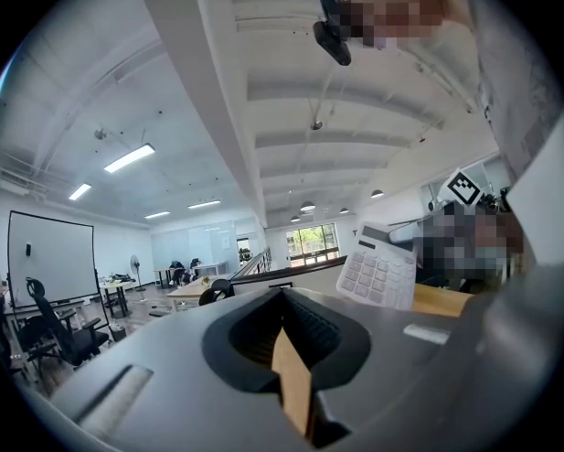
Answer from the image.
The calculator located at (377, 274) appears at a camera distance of 0.19 metres.
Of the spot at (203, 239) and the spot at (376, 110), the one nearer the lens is the spot at (376, 110).
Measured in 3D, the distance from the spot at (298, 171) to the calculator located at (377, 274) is 5.20 metres.
